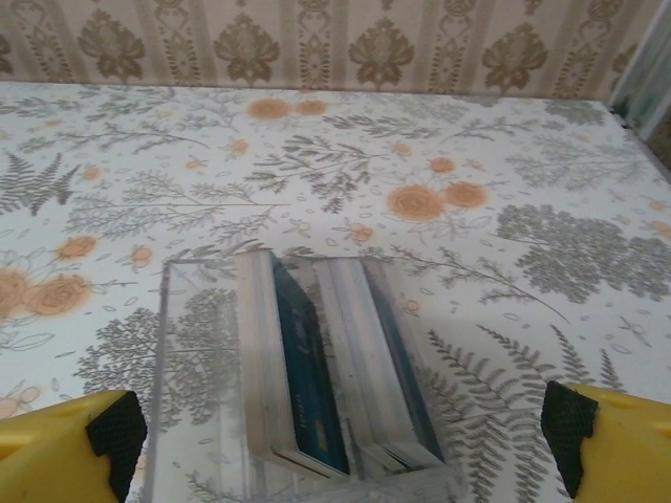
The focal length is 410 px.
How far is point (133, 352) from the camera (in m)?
0.219
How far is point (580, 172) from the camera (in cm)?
34.0
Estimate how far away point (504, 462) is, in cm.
18.7
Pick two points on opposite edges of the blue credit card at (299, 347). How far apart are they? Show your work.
True size ≈ 8.4 cm
Edge pixels: (282, 264), (324, 463)
Apparent size = √((324 - 282)² + (463 - 264)²) = 203 px
